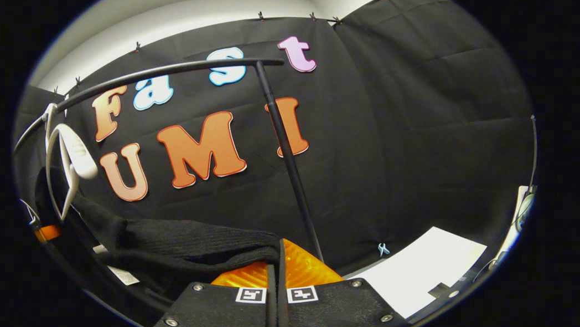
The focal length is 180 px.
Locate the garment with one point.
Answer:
[181,241]

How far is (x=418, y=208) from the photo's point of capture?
89.3 cm

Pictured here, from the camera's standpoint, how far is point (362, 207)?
1.042m

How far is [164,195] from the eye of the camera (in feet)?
2.331

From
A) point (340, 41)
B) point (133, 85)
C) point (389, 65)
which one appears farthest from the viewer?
point (340, 41)

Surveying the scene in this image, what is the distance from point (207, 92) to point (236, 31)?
541 mm

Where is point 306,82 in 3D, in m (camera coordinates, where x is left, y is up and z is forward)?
(-0.102, 0.516, 0.895)

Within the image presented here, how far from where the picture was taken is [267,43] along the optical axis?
2.691 feet

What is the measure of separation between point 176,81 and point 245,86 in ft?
1.261

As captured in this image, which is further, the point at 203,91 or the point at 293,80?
the point at 293,80

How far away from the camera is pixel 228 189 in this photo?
2.645 ft

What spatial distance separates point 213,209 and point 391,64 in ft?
4.631

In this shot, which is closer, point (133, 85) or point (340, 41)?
point (133, 85)

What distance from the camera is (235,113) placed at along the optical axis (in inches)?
30.61

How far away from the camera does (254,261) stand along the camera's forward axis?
99 millimetres

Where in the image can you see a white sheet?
(426,269)

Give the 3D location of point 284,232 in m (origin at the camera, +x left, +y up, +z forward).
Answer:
(0.021, -0.432, 0.904)

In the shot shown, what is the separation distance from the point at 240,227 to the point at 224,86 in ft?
2.713

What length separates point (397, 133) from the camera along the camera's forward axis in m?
0.954

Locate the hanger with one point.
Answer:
(65, 156)
